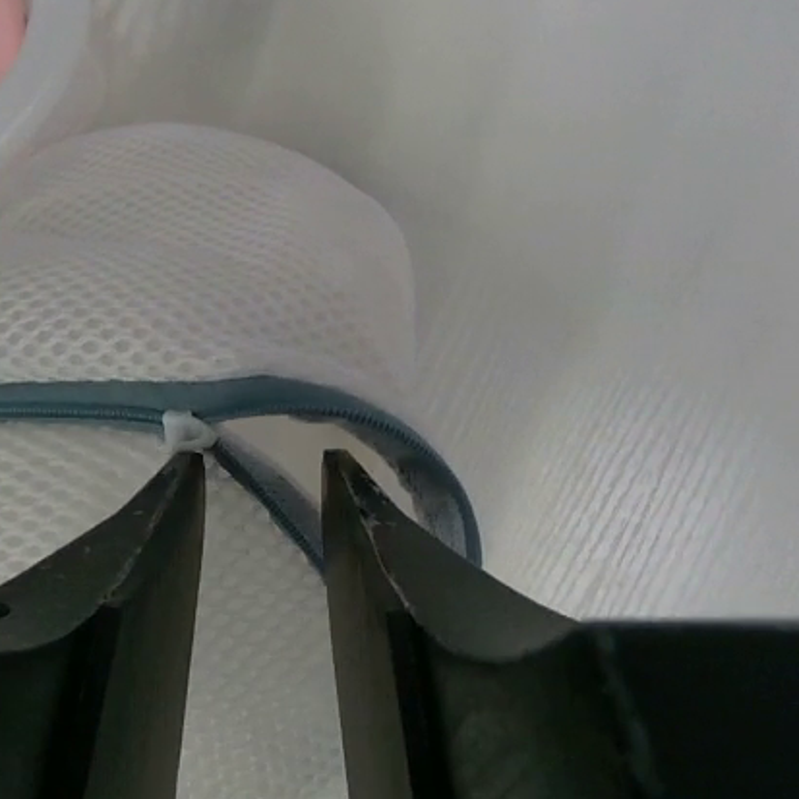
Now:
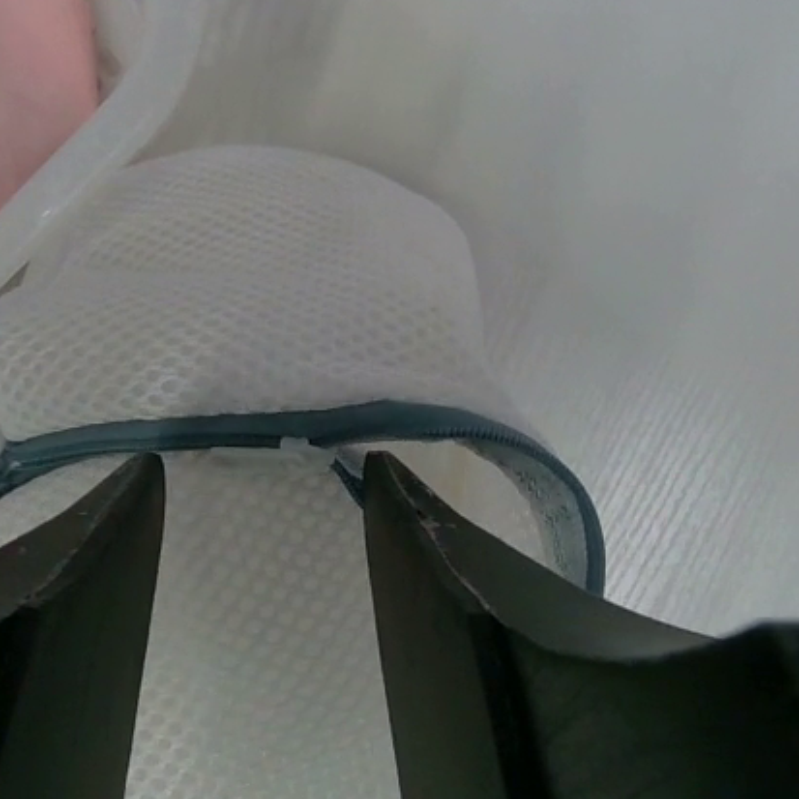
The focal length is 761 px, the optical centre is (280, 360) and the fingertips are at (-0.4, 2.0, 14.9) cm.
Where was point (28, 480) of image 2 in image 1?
out of view
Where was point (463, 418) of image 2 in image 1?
[340, 399]
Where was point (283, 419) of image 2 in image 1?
[167, 389]
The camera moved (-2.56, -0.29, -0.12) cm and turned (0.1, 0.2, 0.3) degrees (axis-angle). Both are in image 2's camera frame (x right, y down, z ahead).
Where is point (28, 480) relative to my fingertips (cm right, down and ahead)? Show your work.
In image 1: out of view, so can't triangulate
Depth ≈ 16.5 cm
Right of the camera = (x - centre x) × depth / focal length = (28 - 280) × 16.5 / 761 = -5.5 cm
Down from the camera = (y - centre y) × depth / focal length = (480 - 360) × 16.5 / 761 = 2.6 cm
From the fingertips = (right, down, depth) - fingertips = (-5.5, 2.6, 16.5) - (-0.4, 2.0, 14.9) = (-5.1, 0.6, 1.6) cm
Between the fingers? no
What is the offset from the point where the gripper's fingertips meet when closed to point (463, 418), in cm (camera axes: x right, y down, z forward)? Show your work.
In image 1: (340, 399)
Lens distortion: small
Corrected for the turn = (340, 399) rotated by (-0.1, -0.2, -0.3) degrees = (338, 400)
Disparity in x = 338 - 463 = -125 px
Pixels from centre = 338 - 280 = 58 px
Depth = (focal length × move right - pixels from centre × move ahead) / disparity = (761 × (-2.56) - 58 × (-0.12)) / (-125) = (-1948.16 - (-6.96)) / (-125) = -1941.2 / (-125) = 15.5 cm
Right of the camera = (x - centre x) × depth / focal length = (463 - 280) × 15.5 / 761 = 3.7 cm
Down from the camera = (y - centre y) × depth / focal length = (418 - 360) × 15.5 / 761 = 1.2 cm
From the fingertips = (right, down, depth) - fingertips = (3.7, 1.2, 15.5) - (-0.4, 2.0, 14.9) = (4.1, -0.8, 0.6) cm
Between the fingers? maybe
